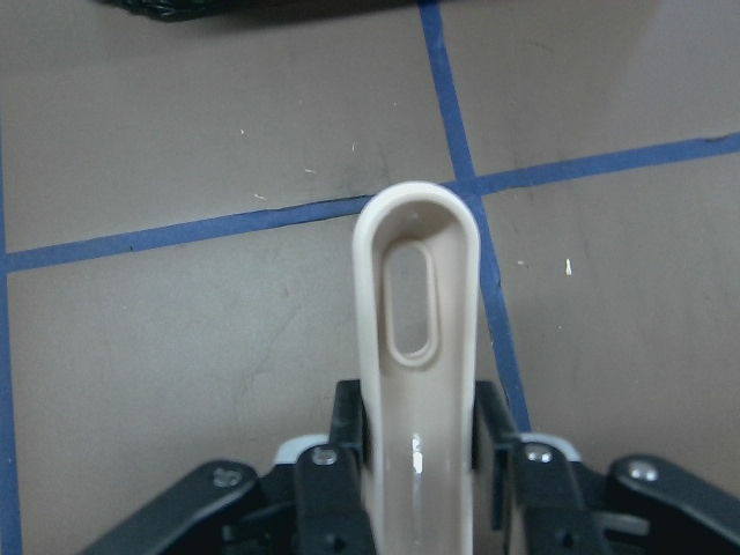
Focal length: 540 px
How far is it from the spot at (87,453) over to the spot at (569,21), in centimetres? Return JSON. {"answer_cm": 32.2}
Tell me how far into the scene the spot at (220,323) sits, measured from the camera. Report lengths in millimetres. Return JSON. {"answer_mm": 260}
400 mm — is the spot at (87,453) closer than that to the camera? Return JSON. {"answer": true}
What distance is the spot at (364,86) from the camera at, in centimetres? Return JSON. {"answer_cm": 27.9}
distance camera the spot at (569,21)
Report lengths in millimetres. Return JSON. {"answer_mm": 283}
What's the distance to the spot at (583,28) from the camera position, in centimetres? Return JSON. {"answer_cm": 28.2}
